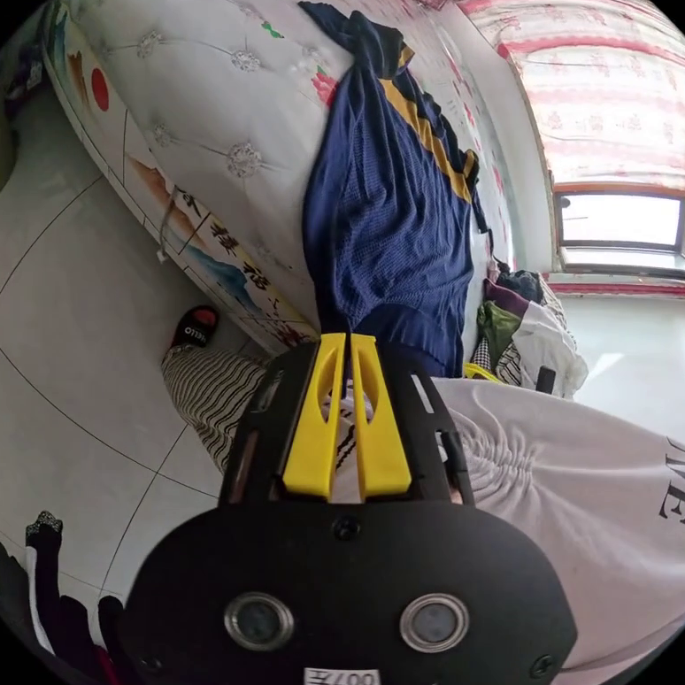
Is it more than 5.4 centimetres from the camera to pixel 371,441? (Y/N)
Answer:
Y
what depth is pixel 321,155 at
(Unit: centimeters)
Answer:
About 23.0 centimetres from the camera.
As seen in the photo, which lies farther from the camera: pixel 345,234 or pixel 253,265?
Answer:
Probably pixel 253,265.
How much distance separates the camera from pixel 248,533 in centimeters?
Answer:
Depth: 4.6 centimetres.
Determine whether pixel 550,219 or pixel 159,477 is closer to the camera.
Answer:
Pixel 159,477 is closer.
